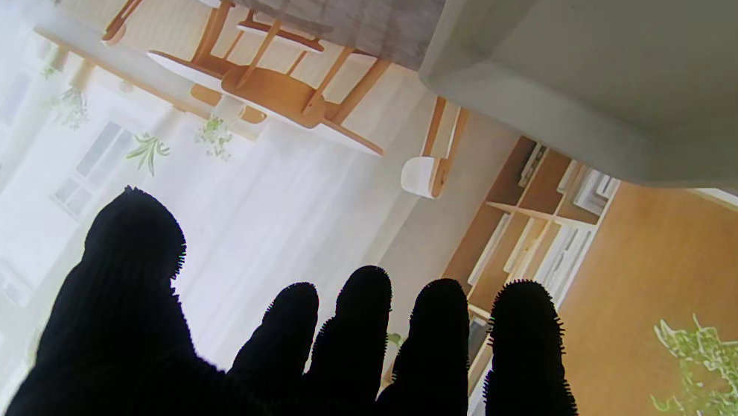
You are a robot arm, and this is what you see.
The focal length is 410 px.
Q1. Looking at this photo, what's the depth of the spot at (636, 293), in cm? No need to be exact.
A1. 42 cm

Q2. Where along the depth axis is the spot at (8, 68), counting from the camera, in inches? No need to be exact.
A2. 25 in

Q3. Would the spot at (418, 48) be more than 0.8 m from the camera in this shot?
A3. No

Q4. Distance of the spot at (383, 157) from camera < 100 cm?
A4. Yes

